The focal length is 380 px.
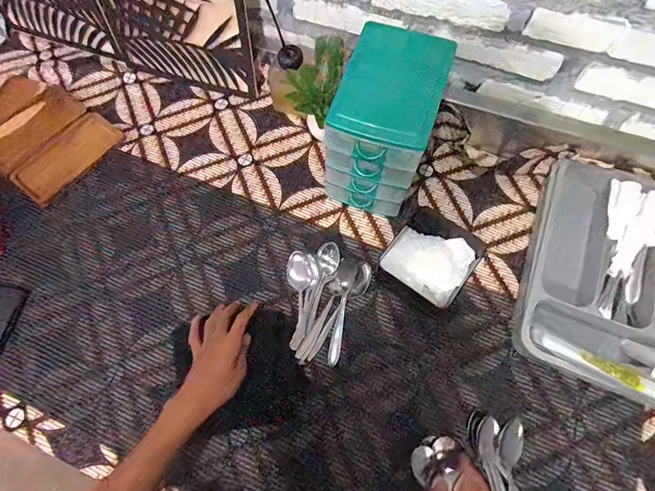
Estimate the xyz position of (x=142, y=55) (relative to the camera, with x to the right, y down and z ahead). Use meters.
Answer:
(-0.388, -0.399, 0.783)

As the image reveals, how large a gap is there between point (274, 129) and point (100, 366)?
517mm

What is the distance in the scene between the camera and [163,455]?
42.1 centimetres

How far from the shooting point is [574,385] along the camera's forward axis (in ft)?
1.928

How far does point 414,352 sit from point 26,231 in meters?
0.730

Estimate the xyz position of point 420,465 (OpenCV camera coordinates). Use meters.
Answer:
(0.116, 0.281, 0.499)

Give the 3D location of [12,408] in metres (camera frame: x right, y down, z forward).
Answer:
(-0.477, 0.246, 0.552)

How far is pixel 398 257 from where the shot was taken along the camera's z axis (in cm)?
59.7

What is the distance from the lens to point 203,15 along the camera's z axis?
2.175 ft

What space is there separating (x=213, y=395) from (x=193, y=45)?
2.063ft

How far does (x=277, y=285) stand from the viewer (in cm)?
62.6

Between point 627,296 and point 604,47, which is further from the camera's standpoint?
point 627,296

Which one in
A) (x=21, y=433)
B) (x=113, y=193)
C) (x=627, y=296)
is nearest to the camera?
(x=21, y=433)

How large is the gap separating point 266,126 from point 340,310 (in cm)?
39.7

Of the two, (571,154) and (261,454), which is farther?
(571,154)

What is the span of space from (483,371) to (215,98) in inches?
27.62

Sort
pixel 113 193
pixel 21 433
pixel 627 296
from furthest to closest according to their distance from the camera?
pixel 113 193 → pixel 627 296 → pixel 21 433

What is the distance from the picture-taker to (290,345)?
57.7 centimetres

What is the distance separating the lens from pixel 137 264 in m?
0.635

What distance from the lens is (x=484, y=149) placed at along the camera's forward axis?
73.2 centimetres

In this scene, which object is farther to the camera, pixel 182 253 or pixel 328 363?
pixel 182 253

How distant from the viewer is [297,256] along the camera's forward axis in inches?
24.25

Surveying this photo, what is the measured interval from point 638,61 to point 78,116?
3.126ft
